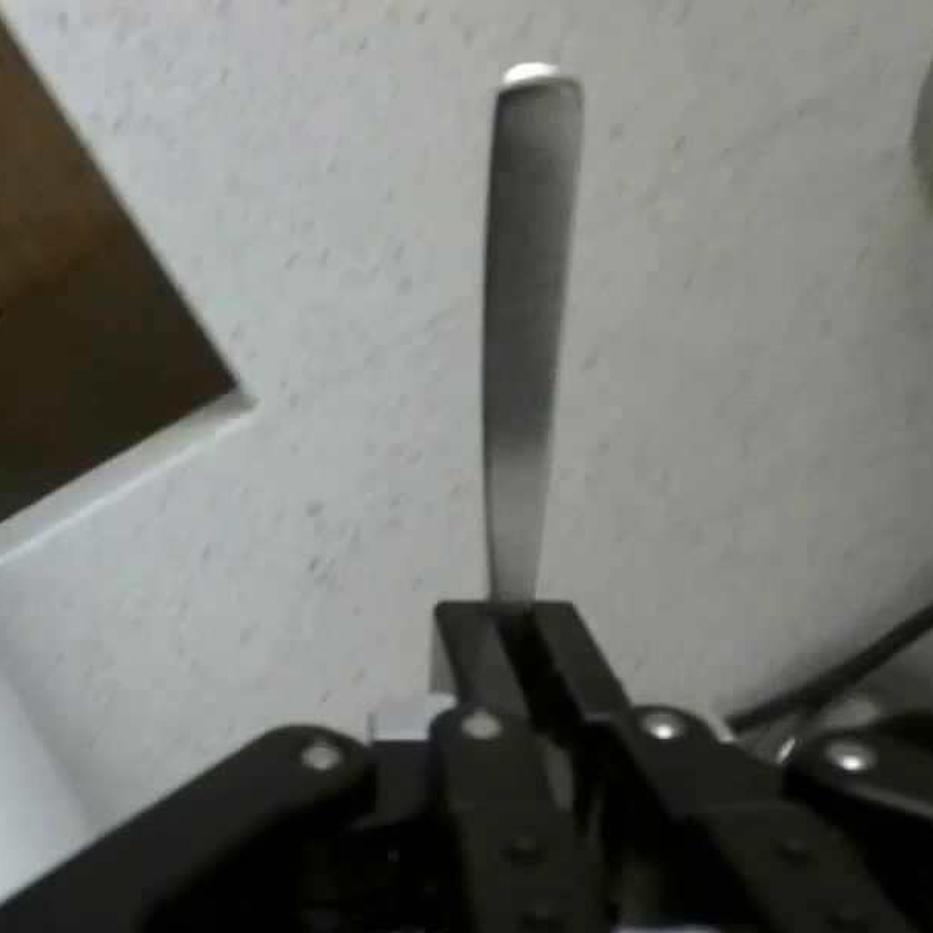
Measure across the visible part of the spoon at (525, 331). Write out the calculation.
Real size ≈ 1.3 cm
Edges: (482, 329), (561, 334)
Size in pixels = √((561 - 482)² + (334 - 329)²) = 79 px
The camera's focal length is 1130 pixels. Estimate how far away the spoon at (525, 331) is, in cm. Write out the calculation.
Distance = focal length · real size / size in pixels = 1130 · 1.3 / 79 = 18.6 cm
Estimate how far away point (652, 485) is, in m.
0.346
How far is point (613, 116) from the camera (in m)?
0.297
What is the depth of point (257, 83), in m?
0.287
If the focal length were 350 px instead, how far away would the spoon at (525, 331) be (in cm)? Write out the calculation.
Distance = focal length · real size / size in pixels = 350 · 1.3 / 79 = 5.8 cm
